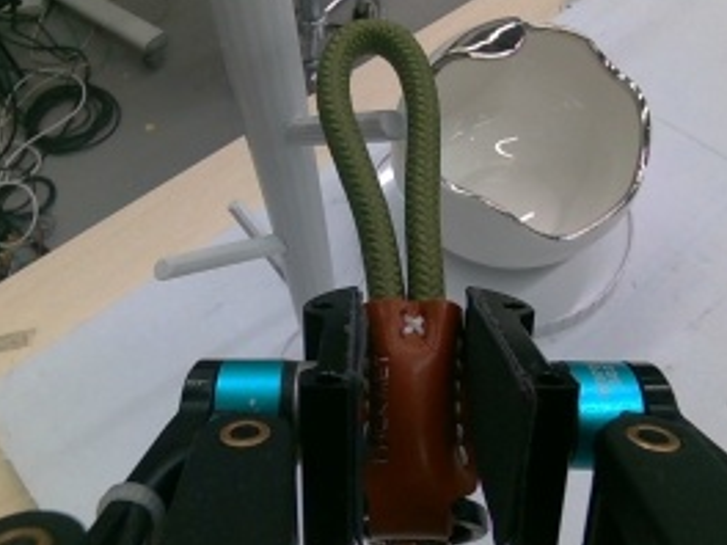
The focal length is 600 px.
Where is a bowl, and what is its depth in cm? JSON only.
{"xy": [543, 111], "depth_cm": 35.1}
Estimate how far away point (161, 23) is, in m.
1.560
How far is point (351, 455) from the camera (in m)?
0.079
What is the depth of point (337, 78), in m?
0.110
